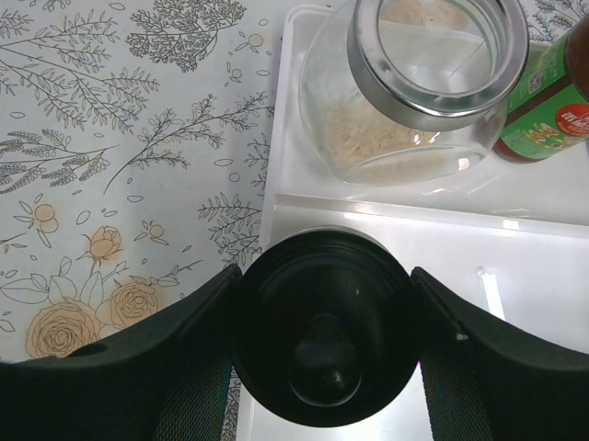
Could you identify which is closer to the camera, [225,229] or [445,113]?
[445,113]

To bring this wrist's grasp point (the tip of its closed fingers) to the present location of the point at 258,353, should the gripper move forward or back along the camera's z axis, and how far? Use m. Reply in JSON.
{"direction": "back", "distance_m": 0.034}

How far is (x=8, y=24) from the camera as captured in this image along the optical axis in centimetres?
25.7

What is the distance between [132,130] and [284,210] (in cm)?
10.4

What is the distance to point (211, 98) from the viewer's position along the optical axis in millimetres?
252

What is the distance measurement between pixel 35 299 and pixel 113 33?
166 mm

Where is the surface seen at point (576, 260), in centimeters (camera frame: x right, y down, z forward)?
(18.2, 2.6, 23.7)

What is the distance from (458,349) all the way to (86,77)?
0.260 metres

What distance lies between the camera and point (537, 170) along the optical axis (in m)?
0.245

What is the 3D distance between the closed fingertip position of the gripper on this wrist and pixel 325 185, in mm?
104

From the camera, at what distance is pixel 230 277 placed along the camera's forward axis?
132 mm

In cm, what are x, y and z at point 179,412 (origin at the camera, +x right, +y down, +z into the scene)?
(-2.4, 4.1, 8.6)

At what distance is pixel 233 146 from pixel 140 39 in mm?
90

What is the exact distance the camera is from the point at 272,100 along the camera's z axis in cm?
25.2

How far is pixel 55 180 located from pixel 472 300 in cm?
25.9

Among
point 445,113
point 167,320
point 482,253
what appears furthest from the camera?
point 482,253

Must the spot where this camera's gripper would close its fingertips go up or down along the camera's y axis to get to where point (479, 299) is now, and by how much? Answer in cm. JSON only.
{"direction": "down", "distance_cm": 2.8}

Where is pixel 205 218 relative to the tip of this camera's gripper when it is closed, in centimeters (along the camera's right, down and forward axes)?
(-6.5, -2.2, 9.3)

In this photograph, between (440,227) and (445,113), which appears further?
(440,227)

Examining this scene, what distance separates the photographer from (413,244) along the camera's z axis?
0.780ft

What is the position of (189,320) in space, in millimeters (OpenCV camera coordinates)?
(-25, 24, 96)

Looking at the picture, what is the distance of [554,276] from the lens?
0.773 feet

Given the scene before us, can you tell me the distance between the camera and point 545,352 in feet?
0.223

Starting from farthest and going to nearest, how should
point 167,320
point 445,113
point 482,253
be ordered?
point 482,253
point 445,113
point 167,320

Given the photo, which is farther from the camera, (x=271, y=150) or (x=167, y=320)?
(x=271, y=150)

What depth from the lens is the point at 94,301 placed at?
23.5 cm

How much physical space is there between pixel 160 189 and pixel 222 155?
41 mm
